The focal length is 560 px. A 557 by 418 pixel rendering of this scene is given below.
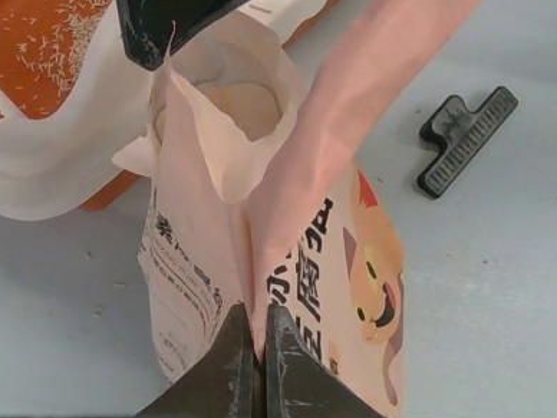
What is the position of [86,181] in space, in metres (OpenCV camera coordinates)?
(-0.112, -0.016, 0.326)

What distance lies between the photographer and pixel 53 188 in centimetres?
32.3

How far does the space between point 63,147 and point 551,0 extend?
0.396 m

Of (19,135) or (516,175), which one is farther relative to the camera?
(516,175)

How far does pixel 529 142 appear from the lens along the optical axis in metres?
0.427

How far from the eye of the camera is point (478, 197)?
1.363 ft

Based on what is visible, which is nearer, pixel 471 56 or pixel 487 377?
pixel 487 377

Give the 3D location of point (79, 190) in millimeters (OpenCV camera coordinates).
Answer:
(-116, -11, 326)

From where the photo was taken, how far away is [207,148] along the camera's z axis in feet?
0.526

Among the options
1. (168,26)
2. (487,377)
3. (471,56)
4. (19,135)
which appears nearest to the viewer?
(168,26)

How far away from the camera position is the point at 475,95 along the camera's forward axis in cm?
44.3

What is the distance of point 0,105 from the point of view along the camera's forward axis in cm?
35.4

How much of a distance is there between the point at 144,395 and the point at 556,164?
344 mm

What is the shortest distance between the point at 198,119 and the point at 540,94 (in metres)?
0.361

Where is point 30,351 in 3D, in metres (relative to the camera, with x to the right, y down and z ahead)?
(-0.183, 0.105, 0.404)

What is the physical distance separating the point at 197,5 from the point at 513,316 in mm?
306

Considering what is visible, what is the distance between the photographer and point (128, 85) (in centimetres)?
32.7

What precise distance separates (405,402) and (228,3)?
0.288 meters

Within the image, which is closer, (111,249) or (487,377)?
(487,377)

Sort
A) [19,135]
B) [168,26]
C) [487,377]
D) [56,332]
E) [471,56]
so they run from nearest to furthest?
1. [168,26]
2. [19,135]
3. [487,377]
4. [56,332]
5. [471,56]

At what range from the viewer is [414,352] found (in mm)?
382

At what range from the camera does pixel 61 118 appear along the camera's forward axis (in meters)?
0.317

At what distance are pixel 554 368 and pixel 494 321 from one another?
0.048 meters
